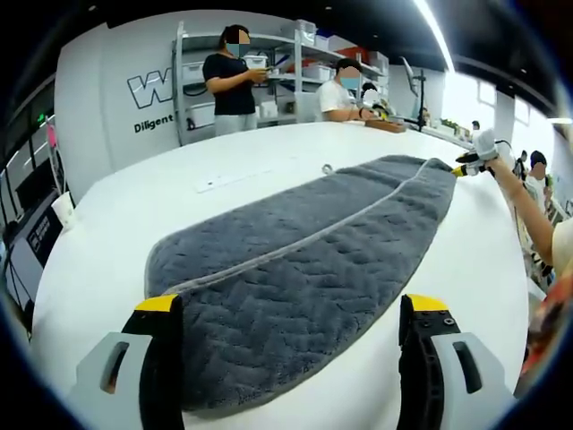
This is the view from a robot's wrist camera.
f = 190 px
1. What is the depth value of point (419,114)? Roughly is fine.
~60 in
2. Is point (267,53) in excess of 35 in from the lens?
Yes
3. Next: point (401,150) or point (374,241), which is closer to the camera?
Point (374,241)
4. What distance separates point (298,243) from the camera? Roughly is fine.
~8 in
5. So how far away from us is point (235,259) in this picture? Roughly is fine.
~7 in
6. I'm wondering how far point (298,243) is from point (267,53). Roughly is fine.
~126 in
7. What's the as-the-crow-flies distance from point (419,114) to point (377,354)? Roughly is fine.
~90 in
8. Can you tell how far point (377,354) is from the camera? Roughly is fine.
~4 in
